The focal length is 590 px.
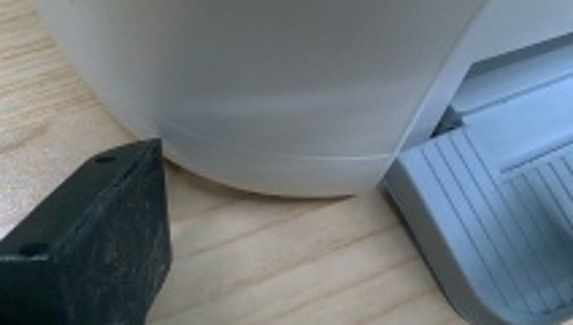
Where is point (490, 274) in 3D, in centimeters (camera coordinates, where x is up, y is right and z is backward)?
(-1.7, 3.2, -8.9)

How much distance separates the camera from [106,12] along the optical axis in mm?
83

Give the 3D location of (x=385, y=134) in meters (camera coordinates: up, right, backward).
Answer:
(0.004, 0.015, -0.088)

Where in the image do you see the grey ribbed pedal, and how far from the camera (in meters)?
(541, 226), 0.094 meters

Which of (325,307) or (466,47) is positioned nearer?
(466,47)

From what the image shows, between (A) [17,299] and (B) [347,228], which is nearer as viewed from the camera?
(A) [17,299]

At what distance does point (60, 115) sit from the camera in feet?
0.386

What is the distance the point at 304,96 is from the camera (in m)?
0.077

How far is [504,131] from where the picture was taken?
9.8 centimetres

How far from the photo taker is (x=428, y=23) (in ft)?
0.242

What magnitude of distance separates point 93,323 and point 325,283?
0.047 m

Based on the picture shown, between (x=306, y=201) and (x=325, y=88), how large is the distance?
3.8 cm

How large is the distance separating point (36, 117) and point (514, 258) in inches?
3.61

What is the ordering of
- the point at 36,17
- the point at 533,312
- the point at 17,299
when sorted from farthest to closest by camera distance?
the point at 36,17 → the point at 533,312 → the point at 17,299

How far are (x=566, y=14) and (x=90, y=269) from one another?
0.226 ft

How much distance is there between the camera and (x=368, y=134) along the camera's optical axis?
8.7 centimetres

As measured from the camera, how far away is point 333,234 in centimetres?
10.9

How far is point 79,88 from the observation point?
12.1 cm
